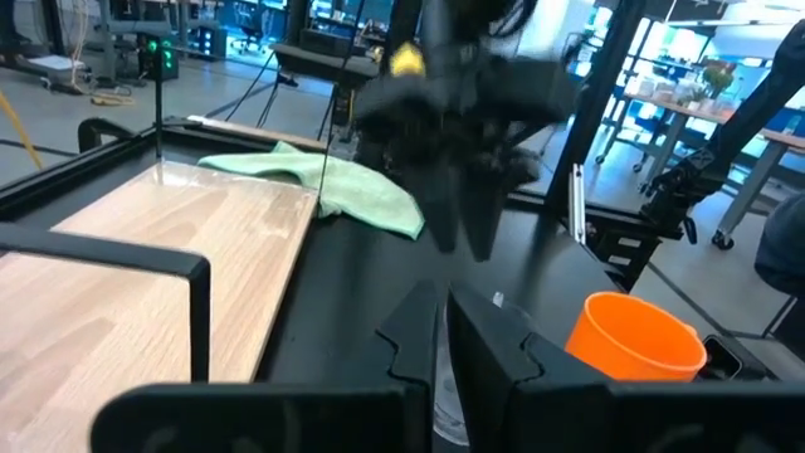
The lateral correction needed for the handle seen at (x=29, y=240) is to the left.
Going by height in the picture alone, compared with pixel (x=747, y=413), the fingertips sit higher.
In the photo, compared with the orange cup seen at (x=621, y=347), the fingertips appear higher.
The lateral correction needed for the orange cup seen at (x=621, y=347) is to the right.
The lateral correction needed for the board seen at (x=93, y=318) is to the left.
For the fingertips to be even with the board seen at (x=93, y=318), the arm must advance 13 cm.
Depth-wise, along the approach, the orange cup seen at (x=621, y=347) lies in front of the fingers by 14 cm.
